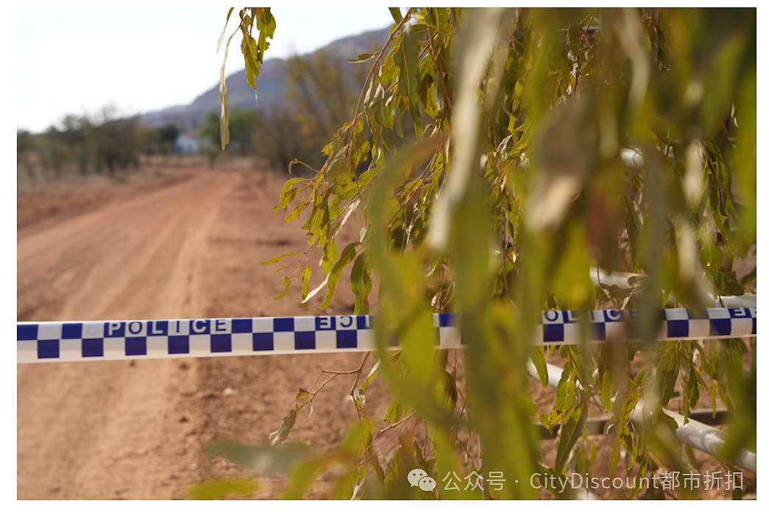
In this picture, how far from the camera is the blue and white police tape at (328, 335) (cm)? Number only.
193.6
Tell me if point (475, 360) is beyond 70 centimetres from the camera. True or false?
True
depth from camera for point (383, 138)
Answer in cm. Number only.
197.3
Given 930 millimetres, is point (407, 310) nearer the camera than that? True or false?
False
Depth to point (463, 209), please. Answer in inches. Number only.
68.3
